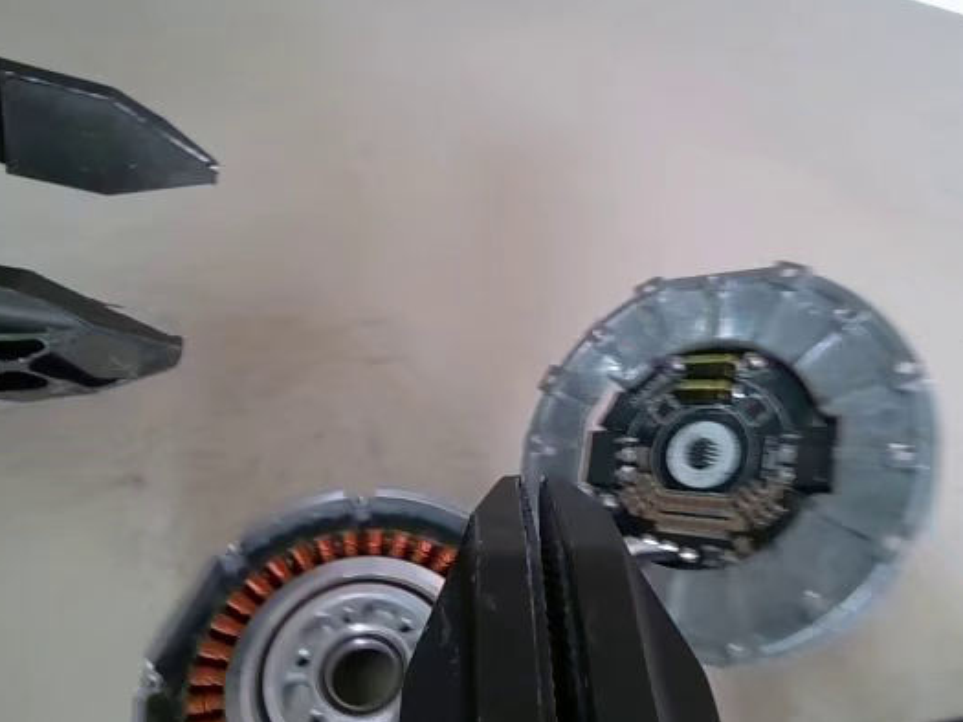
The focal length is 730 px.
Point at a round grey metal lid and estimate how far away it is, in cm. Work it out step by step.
Position in the image: (727, 385)
Edge pixels: (618, 308), (885, 583)
Size in the image = sqrt((885 - 618)^2 + (583 - 308)^2) = 383 px
Real size ≈ 6.1 cm
Depth = focal length * real size / size in the image = 730 * 6.1 / 383 = 11.6 cm
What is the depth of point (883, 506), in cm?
11.3
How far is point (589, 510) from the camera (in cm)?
8.7
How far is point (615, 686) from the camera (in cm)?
6.4
